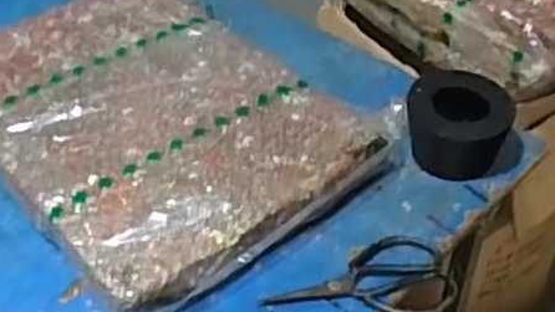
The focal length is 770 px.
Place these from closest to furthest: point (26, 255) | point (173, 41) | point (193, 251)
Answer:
point (193, 251) < point (26, 255) < point (173, 41)

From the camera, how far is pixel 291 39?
1115mm

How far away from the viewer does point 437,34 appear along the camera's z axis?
1101mm

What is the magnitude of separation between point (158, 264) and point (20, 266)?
0.172m

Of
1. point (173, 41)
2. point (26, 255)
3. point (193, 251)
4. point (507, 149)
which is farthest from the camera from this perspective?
point (173, 41)

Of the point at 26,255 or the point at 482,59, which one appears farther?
the point at 482,59

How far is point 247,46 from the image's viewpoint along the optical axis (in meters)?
1.010

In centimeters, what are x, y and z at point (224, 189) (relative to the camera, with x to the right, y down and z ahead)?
(-5.5, 3.5, 80.5)

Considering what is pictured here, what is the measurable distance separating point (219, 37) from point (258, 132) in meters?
0.208

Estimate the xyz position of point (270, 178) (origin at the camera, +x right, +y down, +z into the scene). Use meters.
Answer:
(-0.007, 0.024, 0.814)

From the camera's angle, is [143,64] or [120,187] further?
[143,64]

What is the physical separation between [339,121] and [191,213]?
0.215 meters

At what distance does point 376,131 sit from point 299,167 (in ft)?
0.415

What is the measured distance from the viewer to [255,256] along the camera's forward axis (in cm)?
77.8

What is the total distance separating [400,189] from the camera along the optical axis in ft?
2.873

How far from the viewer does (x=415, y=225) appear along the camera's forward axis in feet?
2.727

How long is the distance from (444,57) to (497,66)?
0.093 m

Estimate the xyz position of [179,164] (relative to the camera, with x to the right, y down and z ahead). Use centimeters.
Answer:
(-10.6, 0.9, 83.7)

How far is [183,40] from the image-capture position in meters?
1.023

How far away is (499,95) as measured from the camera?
2.900 feet

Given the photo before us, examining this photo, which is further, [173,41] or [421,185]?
[173,41]

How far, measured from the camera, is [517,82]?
1011 millimetres

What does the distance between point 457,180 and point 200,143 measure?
297 mm
